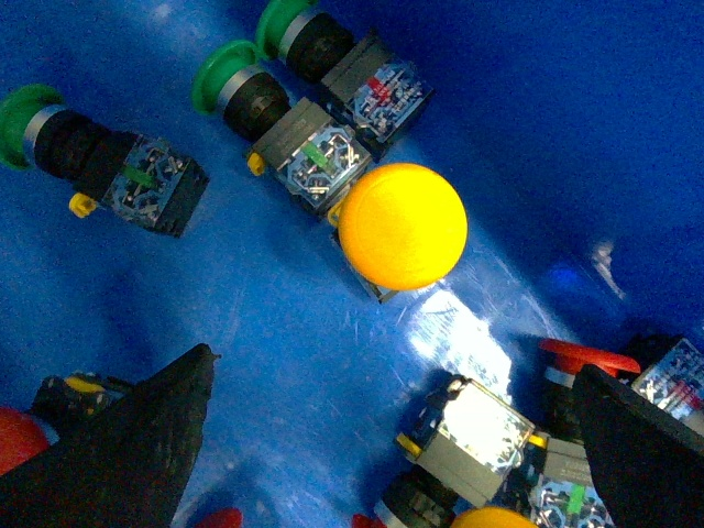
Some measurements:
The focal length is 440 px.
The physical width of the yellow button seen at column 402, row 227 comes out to 3.7cm.
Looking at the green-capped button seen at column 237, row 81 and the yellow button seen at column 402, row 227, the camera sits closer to the yellow button.
